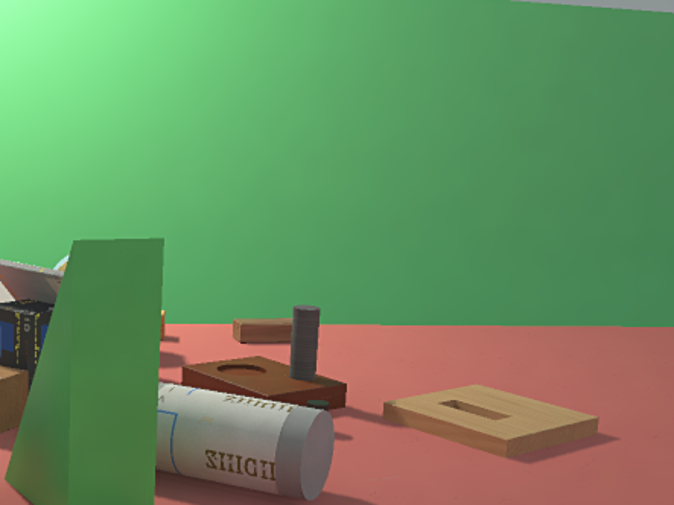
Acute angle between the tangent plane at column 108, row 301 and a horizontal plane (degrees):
90°
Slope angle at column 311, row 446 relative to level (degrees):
88°
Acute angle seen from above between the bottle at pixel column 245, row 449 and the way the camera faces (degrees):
70°
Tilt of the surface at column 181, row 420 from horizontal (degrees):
60°
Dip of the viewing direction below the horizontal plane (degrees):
7°
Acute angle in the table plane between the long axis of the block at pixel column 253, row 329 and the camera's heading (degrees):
68°
